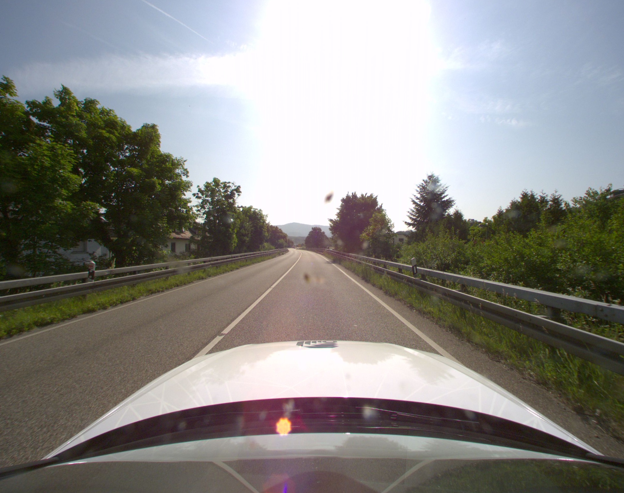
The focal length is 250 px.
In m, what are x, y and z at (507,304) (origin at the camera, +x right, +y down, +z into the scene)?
(3.41, 1.00, 4.32)

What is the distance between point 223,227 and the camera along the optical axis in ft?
74.1

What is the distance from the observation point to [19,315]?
511 centimetres

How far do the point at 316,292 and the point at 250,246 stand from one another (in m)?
28.3

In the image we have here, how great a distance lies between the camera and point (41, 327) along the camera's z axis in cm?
519

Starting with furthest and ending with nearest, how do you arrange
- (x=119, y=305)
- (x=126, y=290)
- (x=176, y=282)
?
(x=176, y=282), (x=126, y=290), (x=119, y=305)

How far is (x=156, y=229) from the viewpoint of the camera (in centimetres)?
1310

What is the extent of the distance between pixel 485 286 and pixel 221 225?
2168 centimetres

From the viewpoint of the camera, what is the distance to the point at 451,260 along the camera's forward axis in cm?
850

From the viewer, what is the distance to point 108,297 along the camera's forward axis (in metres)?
7.02

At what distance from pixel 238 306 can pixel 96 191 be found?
29.3 ft

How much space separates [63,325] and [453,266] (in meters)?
10.7

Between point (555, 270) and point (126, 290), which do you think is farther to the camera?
point (126, 290)

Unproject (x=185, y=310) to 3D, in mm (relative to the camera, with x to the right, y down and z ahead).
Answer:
(-3205, 1589, 6308)

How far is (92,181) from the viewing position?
33.1 ft

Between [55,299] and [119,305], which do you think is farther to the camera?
[119,305]

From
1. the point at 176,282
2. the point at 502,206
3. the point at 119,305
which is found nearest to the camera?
the point at 119,305

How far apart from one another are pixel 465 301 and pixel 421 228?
3532cm

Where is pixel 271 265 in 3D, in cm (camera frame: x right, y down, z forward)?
(-351, 162, 2142)

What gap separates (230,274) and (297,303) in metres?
8.82

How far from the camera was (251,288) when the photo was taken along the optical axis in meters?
9.45

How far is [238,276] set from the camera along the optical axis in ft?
44.7

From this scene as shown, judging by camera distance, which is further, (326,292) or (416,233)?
(416,233)
